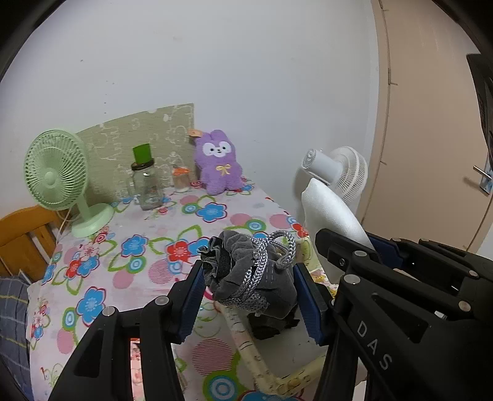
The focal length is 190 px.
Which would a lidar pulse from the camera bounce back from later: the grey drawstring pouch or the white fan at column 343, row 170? the white fan
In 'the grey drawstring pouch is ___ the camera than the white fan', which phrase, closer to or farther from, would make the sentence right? closer to
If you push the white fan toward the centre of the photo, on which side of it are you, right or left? right
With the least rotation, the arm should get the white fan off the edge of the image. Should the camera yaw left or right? left
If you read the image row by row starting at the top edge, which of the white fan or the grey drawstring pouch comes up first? the white fan
